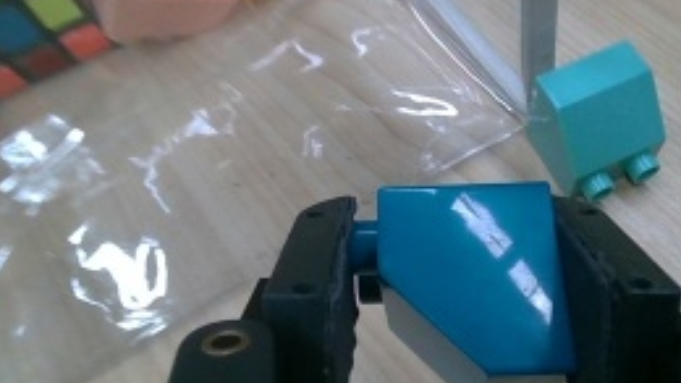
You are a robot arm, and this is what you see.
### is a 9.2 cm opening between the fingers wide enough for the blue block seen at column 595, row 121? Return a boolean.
true

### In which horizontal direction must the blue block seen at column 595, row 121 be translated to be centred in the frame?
left

